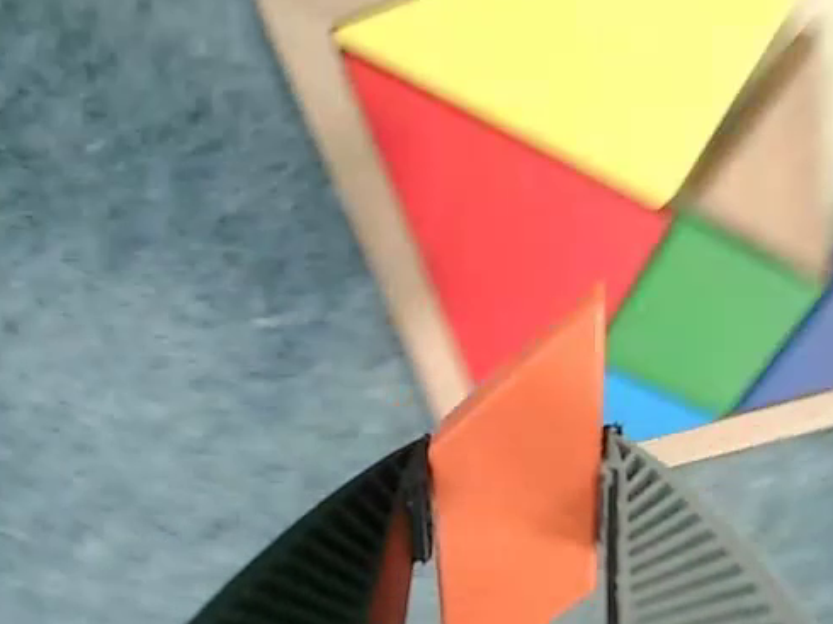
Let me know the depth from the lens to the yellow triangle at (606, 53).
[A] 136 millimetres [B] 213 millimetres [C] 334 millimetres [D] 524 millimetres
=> [A]
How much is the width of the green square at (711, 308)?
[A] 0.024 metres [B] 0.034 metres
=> [B]
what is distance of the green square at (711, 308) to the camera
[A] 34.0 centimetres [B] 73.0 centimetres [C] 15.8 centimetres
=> [C]
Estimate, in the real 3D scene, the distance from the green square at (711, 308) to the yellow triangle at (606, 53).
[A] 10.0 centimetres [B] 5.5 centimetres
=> [B]
